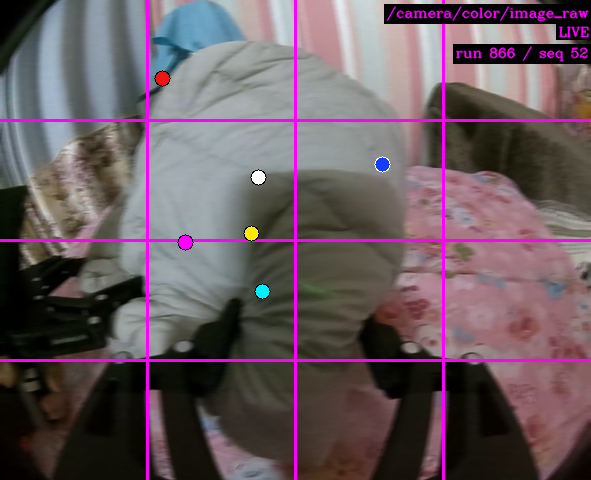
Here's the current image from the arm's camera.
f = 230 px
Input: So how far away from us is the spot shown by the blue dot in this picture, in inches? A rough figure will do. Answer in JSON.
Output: {"value_in": 4}
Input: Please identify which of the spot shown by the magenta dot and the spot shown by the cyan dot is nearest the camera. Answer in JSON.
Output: {"value": "spot shown by the cyan dot"}
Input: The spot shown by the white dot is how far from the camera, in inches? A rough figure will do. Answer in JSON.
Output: {"value_in": 4}
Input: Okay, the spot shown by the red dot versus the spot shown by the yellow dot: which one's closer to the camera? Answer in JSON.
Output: {"value": "spot shown by the yellow dot"}
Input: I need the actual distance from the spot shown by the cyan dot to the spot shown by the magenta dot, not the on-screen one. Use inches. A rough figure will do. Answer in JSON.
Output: {"value_in": 2}
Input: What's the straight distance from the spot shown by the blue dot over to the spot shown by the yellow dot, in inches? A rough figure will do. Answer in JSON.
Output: {"value_in": 3}
